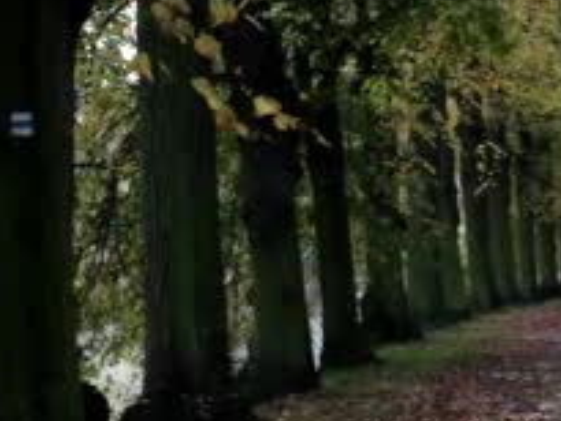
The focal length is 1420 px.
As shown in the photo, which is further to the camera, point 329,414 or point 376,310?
point 376,310

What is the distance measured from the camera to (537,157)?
35941 mm

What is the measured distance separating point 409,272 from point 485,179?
13.1 feet

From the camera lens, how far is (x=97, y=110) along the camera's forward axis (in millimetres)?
18197

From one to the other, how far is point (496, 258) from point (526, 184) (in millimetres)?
2401

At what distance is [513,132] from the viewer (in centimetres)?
3189

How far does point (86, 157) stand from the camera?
1894 centimetres

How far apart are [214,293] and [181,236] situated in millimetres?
986

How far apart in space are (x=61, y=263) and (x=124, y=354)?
49.3ft

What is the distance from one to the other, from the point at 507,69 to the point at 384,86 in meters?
3.43

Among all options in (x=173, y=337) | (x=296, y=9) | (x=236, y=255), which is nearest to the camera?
(x=173, y=337)

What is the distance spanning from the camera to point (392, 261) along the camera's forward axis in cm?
2309

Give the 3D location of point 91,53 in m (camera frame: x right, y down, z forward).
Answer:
(-2.05, -1.72, 15.72)

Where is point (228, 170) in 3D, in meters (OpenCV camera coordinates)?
(-0.74, -0.57, 20.50)

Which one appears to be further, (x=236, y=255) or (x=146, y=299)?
(x=236, y=255)

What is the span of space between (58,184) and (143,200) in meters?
5.42

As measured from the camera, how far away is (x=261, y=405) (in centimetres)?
1536

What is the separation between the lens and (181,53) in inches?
492

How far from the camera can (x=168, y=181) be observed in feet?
41.6

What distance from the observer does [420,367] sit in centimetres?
1921

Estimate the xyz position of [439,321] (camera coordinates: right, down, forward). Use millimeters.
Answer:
(3206, 2241, 28474)

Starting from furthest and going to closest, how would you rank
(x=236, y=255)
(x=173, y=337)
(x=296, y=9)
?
(x=236, y=255), (x=296, y=9), (x=173, y=337)

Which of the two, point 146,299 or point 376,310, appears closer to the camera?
point 146,299
